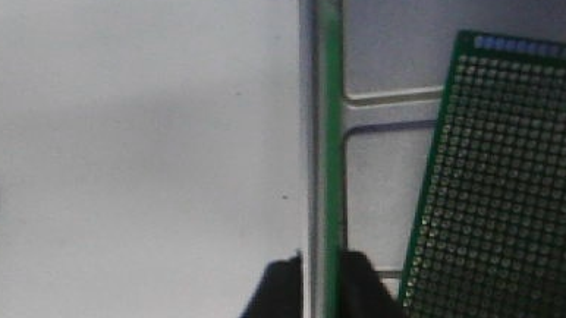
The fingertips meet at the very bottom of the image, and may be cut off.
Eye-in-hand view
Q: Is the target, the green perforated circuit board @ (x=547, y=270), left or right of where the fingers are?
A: Right
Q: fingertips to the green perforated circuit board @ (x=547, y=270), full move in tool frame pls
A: 2.1 inches right, 0.8 inches down, 1.8 inches forward
